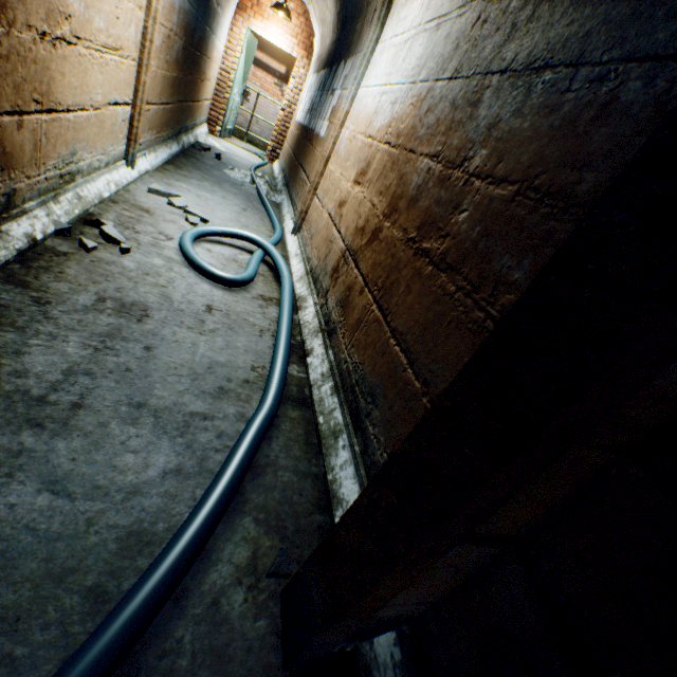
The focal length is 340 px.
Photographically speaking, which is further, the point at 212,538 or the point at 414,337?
the point at 414,337

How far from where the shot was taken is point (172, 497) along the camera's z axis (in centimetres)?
111

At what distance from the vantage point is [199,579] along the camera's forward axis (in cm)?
97

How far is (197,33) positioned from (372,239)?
15.0 ft

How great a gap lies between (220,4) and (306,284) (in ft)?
18.1

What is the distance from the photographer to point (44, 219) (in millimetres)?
1897

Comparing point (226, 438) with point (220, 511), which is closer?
point (220, 511)

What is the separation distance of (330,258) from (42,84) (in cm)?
173

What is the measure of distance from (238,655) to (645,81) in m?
1.70

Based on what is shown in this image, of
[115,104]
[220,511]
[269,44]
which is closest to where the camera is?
[220,511]

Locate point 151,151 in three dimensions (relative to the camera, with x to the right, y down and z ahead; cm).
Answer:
(-207, -207, 376)

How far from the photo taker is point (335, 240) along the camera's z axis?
248 centimetres

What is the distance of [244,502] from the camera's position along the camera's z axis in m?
1.20

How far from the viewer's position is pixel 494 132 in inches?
47.0

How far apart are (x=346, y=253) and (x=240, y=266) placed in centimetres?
103

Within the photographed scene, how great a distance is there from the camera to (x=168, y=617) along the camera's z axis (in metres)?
0.87

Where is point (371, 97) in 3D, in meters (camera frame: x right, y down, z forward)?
(0.26, -1.88, 2.64)

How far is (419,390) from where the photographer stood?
46.4 inches

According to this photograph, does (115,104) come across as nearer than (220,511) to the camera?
No

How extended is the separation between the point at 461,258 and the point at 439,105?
949 mm

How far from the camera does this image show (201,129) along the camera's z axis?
6832mm

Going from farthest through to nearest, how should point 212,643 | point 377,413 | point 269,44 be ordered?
point 269,44 > point 377,413 > point 212,643

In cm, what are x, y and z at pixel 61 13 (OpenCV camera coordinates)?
(-131, -155, 161)
